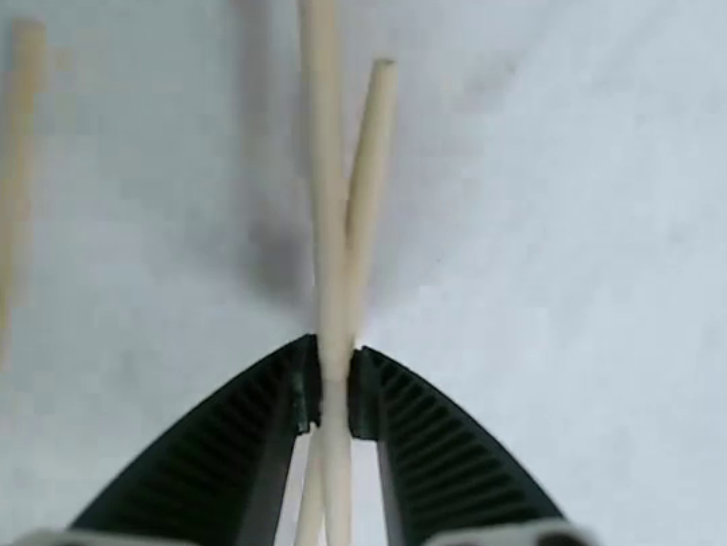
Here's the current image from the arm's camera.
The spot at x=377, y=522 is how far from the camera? 16.1 cm
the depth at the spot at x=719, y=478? 16.0 cm
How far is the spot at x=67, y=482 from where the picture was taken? 15.3 cm
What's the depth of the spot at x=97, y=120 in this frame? 11.7 cm
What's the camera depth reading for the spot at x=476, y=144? 12.2 cm
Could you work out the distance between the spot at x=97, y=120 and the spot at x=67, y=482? 9.4 cm
